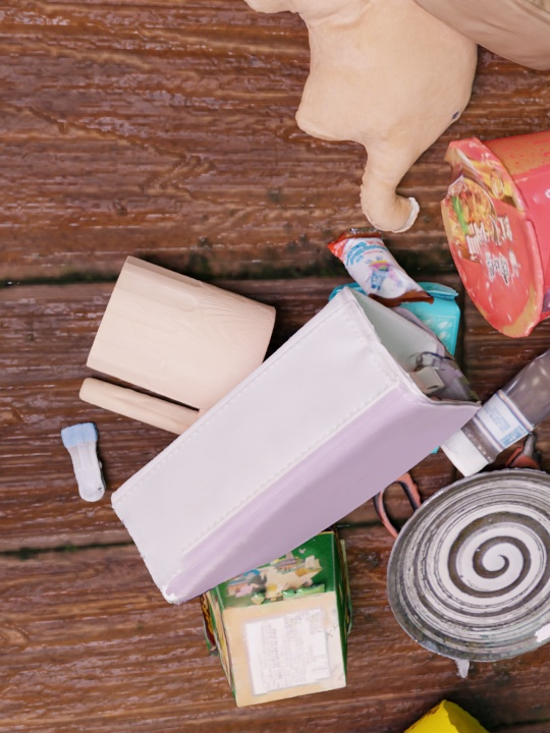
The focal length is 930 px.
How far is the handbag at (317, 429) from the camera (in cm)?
58.4
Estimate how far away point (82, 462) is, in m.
0.662
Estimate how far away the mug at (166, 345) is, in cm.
64.2
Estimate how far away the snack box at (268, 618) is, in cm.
68.7
